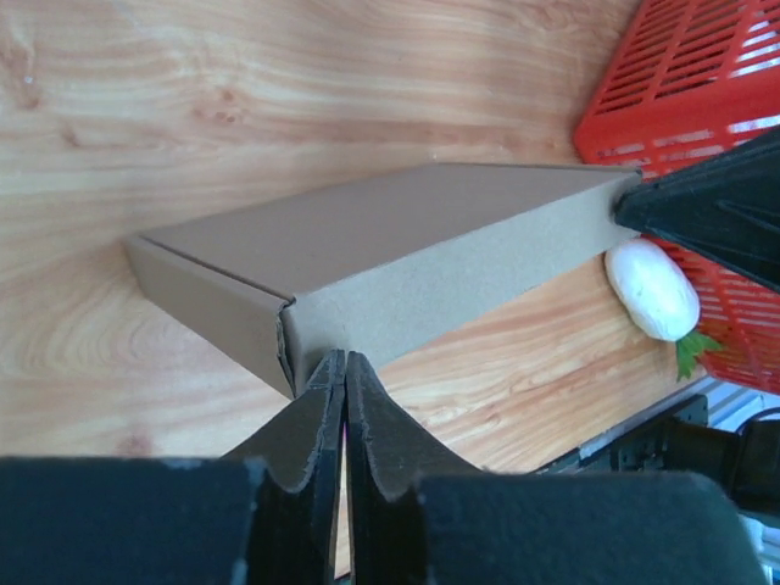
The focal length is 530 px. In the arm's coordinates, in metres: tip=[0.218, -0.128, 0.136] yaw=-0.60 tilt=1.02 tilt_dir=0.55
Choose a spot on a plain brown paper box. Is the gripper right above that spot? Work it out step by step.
Plain brown paper box: pixel (362, 265)
Where the gripper would land: (192, 330)
Offset right in the image ≈ 0.009 m
Offset up in the image ≈ 0.027 m
Image right, in the arm's axes = (cos(yaw), sin(yaw)) = (cos(-0.60), sin(-0.60)) = (0.825, -0.565)
Image up, in the arm's axes = (-sin(yaw), cos(yaw)) = (0.565, 0.825)
Move = offset right * image right + offset up * image up = 0.009 * (0.825, -0.565) + 0.027 * (0.565, 0.825) = (0.023, 0.017) m
New position = tip + move = (0.218, -0.128) + (0.023, 0.017) = (0.241, -0.111) m
Distance to move = sqrt(0.023^2 + 0.017^2) = 0.029 m
Lined up (within 0.02 m)? 0.029 >= 0.02, so no
